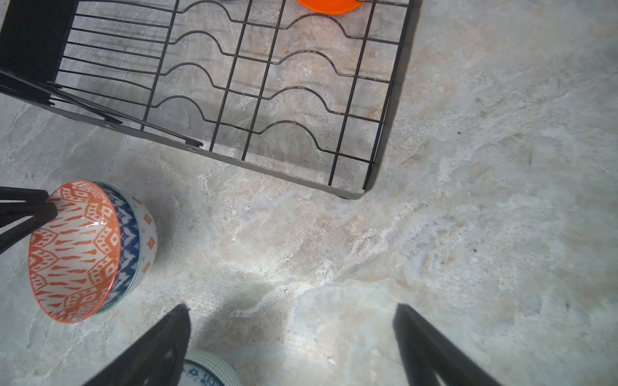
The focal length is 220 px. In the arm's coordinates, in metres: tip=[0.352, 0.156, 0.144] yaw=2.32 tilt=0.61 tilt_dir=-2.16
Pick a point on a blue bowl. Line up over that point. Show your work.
Blue bowl: pixel (208, 369)
Where the gripper would land: (317, 262)
Gap right in the image ≈ -0.087 m
Gap up in the image ≈ -0.075 m
Image right, in the arm's axes = (cos(yaw), sin(yaw)) = (cos(2.32), sin(2.32)) = (-0.681, 0.732)
Image up, in the arm's axes = (-sin(yaw), cos(yaw)) = (-0.732, -0.681)
Move = gap right × image right + gap up × image up = -0.087 × (-0.681, 0.732) + (-0.075) × (-0.732, -0.681) = (0.114, -0.013) m
Target = tip + move = (0.352, 0.156) + (0.114, -0.013) = (0.466, 0.143) m
Distance to move = √(0.114² + (-0.013)²) = 0.115 m
Lined up to begin with (within 0.02 m)? 0.115 ≥ 0.02, so no
